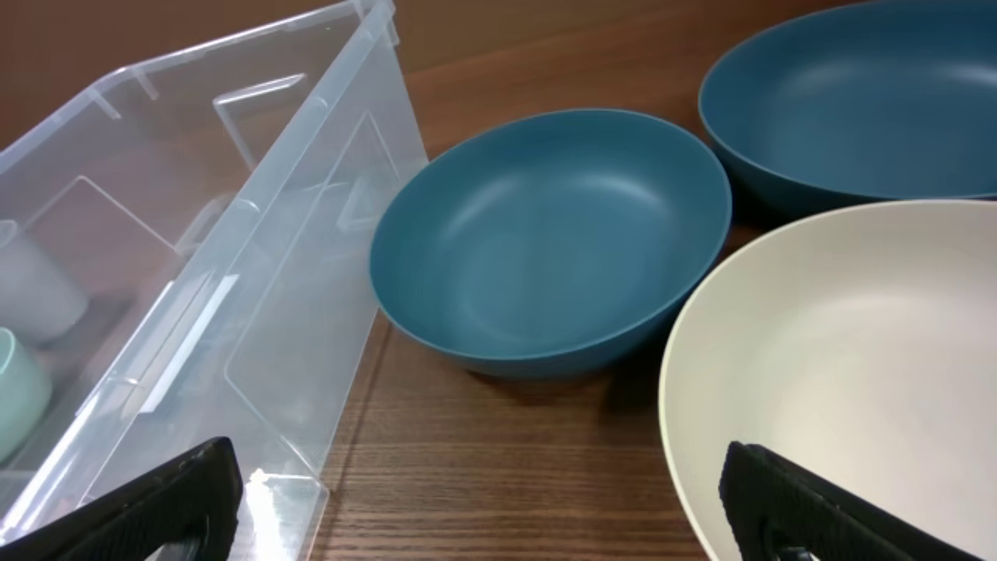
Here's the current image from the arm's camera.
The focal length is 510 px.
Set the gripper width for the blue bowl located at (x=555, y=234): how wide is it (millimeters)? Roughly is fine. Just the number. 191
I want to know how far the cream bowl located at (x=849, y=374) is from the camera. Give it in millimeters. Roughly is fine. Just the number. 220
